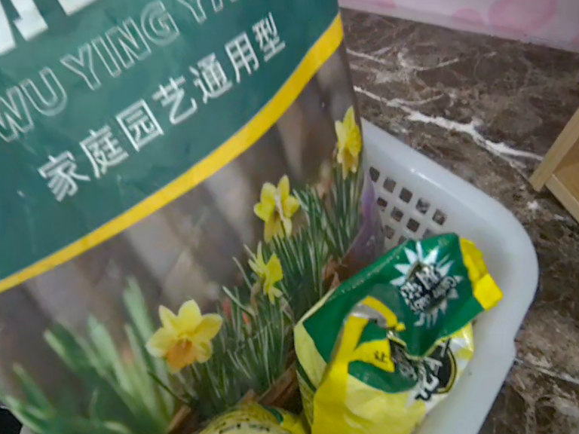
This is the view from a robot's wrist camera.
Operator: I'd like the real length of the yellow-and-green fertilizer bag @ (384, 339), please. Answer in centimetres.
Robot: 8.7
